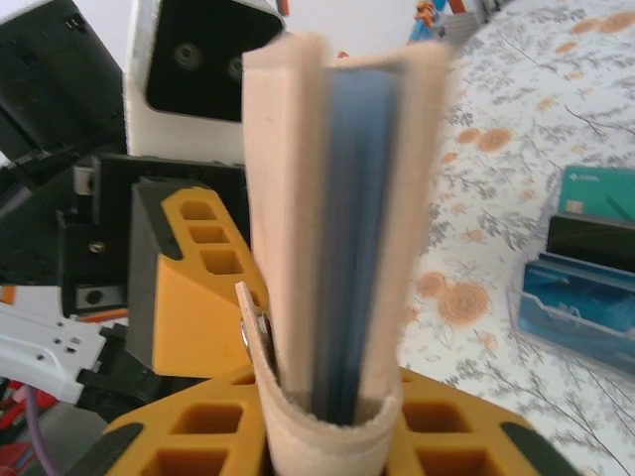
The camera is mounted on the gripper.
1. In terms of distance from the camera, by what margin does the surface at (420, 357) exceed the teal credit card located at (598, 191)? A rough figure will do. Tell me briefly.
Roughly 73 millimetres.
2. Depth of the surface at (159, 430) from the viewer? A rough figure will do. Tell me briefly.
61 millimetres or so.
3. Give the depth of the surface at (585, 435) relative to the camera. A rough figure will do. Tell me briefly.
About 244 millimetres.
4. distance from camera to the surface at (414, 208)? A rough figure will do. Tell me briefly.
Somewhere near 53 millimetres.
5. Determine whether the surface at (540, 201) or the surface at (164, 275) is closer to the camera. Answer in a sentence.
It's the surface at (164, 275).
6. How far is it from the teal credit card located at (598, 191) over to the surface at (585, 435)? A rough figure will do. Tell me briefly.
Roughly 162 millimetres.
